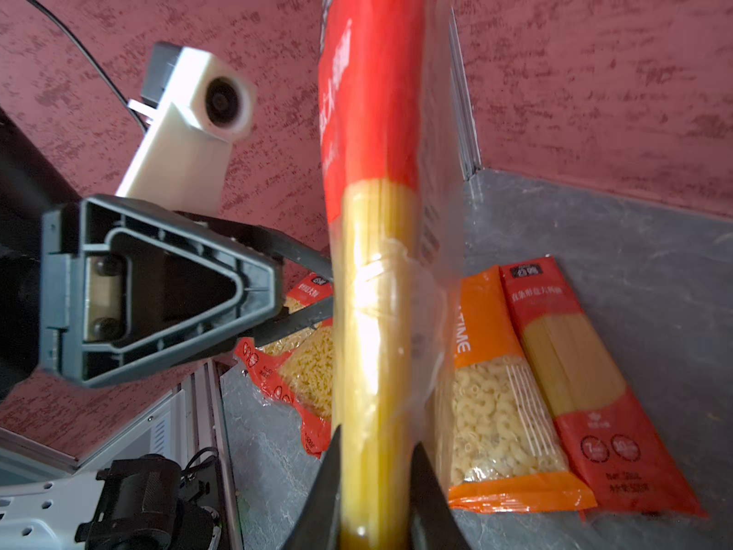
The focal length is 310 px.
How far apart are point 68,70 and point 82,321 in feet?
1.563

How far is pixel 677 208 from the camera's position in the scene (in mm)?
437

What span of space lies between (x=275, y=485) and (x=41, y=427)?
46.3cm

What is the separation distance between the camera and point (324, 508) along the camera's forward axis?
0.191 feet

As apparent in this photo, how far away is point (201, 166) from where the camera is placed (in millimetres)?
162

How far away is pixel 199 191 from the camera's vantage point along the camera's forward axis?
16.7cm

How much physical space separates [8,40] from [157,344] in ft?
1.690

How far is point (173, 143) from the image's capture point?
14.9 cm

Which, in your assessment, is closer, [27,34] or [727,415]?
[727,415]

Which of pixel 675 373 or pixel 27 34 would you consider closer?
pixel 675 373

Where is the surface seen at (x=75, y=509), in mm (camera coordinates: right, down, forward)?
(-257, 194, 281)

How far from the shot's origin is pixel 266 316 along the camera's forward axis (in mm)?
98

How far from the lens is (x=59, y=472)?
21.96 inches

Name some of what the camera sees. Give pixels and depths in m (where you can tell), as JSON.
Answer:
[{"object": "orange macaroni pack", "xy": [497, 404], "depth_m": 0.321}, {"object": "red spaghetti pack", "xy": [378, 285]}]

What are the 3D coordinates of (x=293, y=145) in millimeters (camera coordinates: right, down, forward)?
(-132, -220, 556)

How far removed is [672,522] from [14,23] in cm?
81.2

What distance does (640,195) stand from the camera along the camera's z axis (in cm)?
49.3

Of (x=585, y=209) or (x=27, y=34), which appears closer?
(x=27, y=34)
